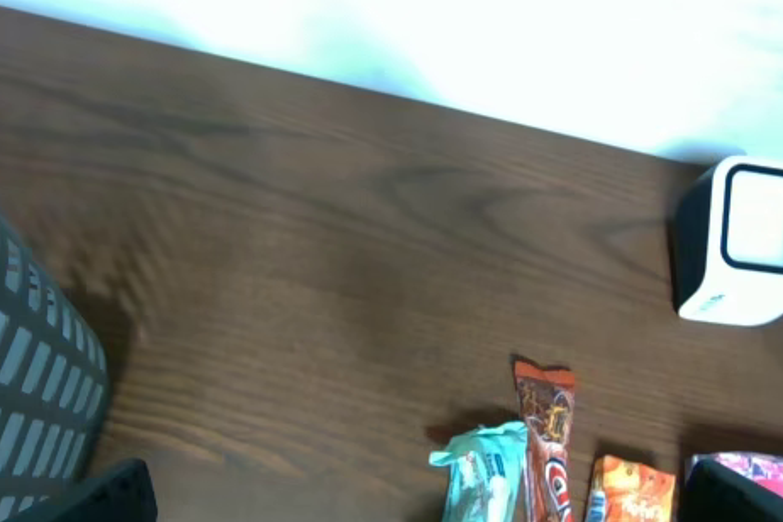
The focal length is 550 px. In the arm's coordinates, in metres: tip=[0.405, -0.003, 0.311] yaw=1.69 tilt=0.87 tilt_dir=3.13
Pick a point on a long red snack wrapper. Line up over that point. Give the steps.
Long red snack wrapper: at (549, 514)
Where the gripper would land: (343, 519)
Gap right in the image ~ 0.141 m
Gap up in the image ~ 0.003 m
Image right, in the arm's axes = (cos(yaw), sin(yaw)) = (cos(1.69), sin(1.69)) = (-0.119, 0.993)
Image up, in the arm's axes = (-sin(yaw), cos(yaw)) = (-0.993, -0.119)
Move = gap right * image right + gap up * image up = 0.141 * (-0.119, 0.993) + 0.003 * (-0.993, -0.119) = (-0.020, 0.140) m
Target = tip + move = (0.405, -0.003) + (-0.020, 0.140) = (0.385, 0.137) m
Length of the move = sqrt((-0.020)**2 + 0.140**2) = 0.141 m
Lined up to begin with (within 0.02 m)? 0.141 >= 0.02, so no
